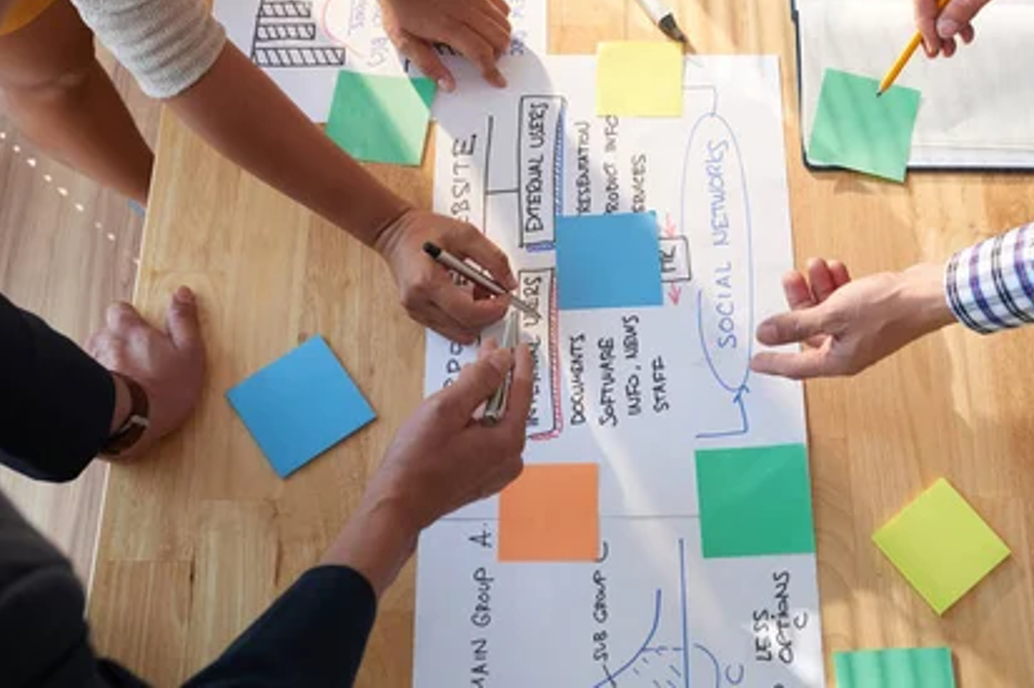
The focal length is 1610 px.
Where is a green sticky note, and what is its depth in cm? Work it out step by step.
Location: (942, 546)
Edge pixels: (902, 511), (982, 579)
Apparent size = sqrt((982 - 902)^2 + (579 - 511)^2) = 105 px
True size ≈ 7.0 cm
Distance from the camera = focal length * true size / apparent size = 1610 * 7.0 / 105 = 107.3 cm
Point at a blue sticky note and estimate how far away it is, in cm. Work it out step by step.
Location: (301, 406)
Edge pixels: (251, 431), (351, 381)
Apparent size = sqrt((351 - 251)^2 + (431 - 381)^2) = 112 px
True size ≈ 7.7 cm
Distance from the camera = focal length * true size / apparent size = 1610 * 7.7 / 112 = 110.7 cm
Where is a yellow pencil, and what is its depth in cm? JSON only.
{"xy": [942, 3], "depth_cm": 119.7}
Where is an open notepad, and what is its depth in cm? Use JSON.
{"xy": [877, 23], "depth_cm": 124.2}
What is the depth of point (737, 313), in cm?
113.6
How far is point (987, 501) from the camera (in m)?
1.09
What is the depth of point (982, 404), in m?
1.11
